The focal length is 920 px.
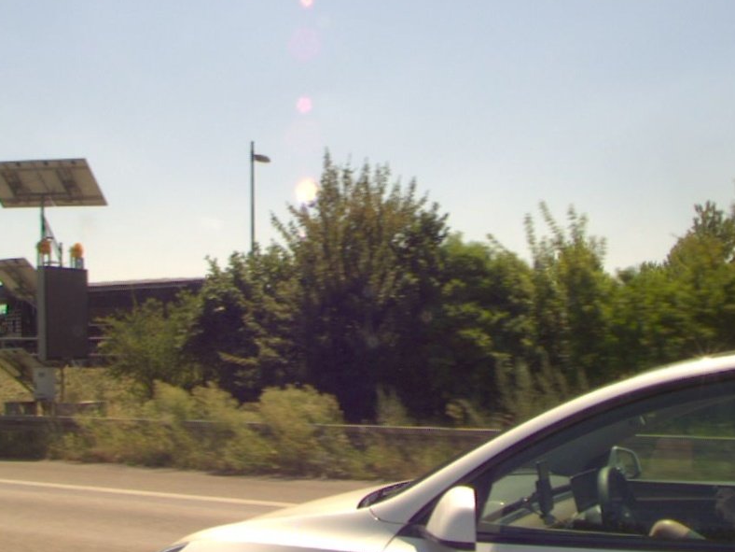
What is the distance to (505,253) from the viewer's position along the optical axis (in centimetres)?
1910

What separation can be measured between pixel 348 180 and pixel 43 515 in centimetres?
1332

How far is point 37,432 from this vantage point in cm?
1835

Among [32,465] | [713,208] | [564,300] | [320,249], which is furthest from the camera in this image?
[713,208]

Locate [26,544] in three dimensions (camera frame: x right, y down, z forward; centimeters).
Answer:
(-319, 239, 814)

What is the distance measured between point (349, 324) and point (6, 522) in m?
11.2

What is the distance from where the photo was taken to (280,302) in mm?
21790

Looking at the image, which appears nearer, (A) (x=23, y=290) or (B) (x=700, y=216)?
(A) (x=23, y=290)

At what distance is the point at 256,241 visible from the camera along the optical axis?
26.5 m

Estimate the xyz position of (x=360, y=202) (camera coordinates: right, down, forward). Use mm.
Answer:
(-192, -1475, 19747)

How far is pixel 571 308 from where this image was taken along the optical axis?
60.1ft

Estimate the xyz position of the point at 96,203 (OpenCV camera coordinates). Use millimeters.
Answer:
(-6497, -1667, 21693)

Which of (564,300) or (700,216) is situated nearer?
(564,300)

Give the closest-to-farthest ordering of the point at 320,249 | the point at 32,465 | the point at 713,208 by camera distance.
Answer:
the point at 32,465 < the point at 320,249 < the point at 713,208

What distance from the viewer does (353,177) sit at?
21904 mm

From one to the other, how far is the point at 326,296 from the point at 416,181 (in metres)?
4.14

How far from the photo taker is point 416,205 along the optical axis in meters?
21.5

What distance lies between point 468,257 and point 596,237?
2.65m

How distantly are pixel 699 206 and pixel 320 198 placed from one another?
30452 mm

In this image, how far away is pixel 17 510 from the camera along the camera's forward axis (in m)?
10.3

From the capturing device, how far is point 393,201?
2241 cm

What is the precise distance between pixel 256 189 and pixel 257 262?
504 cm

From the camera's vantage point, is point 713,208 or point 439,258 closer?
point 439,258
